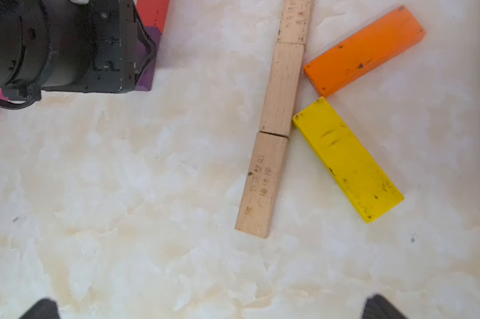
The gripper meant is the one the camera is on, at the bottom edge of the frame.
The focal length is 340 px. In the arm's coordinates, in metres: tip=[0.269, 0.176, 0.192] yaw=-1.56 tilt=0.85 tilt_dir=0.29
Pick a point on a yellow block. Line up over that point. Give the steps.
Yellow block: at (345, 158)
Where the gripper would land: (277, 278)
Gap right in the picture ≈ 0.058 m
Gap up in the picture ≈ 0.079 m
Picture right, in the arm's axes = (cos(yaw), sin(yaw)) = (cos(-1.56), sin(-1.56)) = (0.011, -1.000)
Picture up, in the arm's axes = (-sin(yaw), cos(yaw)) = (1.000, 0.011)
Move = gap right × picture right + gap up × picture up = 0.058 × (0.011, -1.000) + 0.079 × (1.000, 0.011) = (0.080, -0.057) m
Goal = tip + move = (0.269, 0.176) + (0.080, -0.057) = (0.349, 0.119) m
Length of the move = √(0.080² + (-0.057)²) = 0.098 m
Lined up before moving (within 0.02 m)? 0.098 ≥ 0.02, so no
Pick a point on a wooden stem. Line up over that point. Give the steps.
Wooden stem: at (277, 85)
Where the gripper would land: (277, 278)
Gap right in the picture ≈ 0.013 m
Gap up in the picture ≈ 0.141 m
Picture right, in the arm's axes = (cos(yaw), sin(yaw)) = (cos(-1.56), sin(-1.56)) = (0.011, -1.000)
Picture up, in the arm's axes = (-sin(yaw), cos(yaw)) = (1.000, 0.011)
Move = gap right × picture right + gap up × picture up = 0.013 × (0.011, -1.000) + 0.141 × (1.000, 0.011) = (0.141, -0.011) m
Goal = tip + move = (0.269, 0.176) + (0.141, -0.011) = (0.410, 0.165) m
Length of the move = √(0.141² + (-0.011)²) = 0.141 m
Lined up before moving (within 0.02 m)? 0.141 ≥ 0.02, so no
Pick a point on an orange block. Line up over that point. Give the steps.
Orange block: at (364, 48)
Where the gripper would land: (277, 278)
Gap right in the picture ≈ 0.082 m
Gap up in the picture ≈ 0.161 m
Picture right, in the arm's axes = (cos(yaw), sin(yaw)) = (cos(-1.56), sin(-1.56)) = (0.011, -1.000)
Picture up, in the arm's axes = (-sin(yaw), cos(yaw)) = (1.000, 0.011)
Move = gap right × picture right + gap up × picture up = 0.082 × (0.011, -1.000) + 0.161 × (1.000, 0.011) = (0.162, -0.080) m
Goal = tip + move = (0.269, 0.176) + (0.162, -0.080) = (0.431, 0.096) m
Length of the move = √(0.162² + (-0.080)²) = 0.181 m
Lined up before moving (within 0.02 m)? 0.181 ≥ 0.02, so no
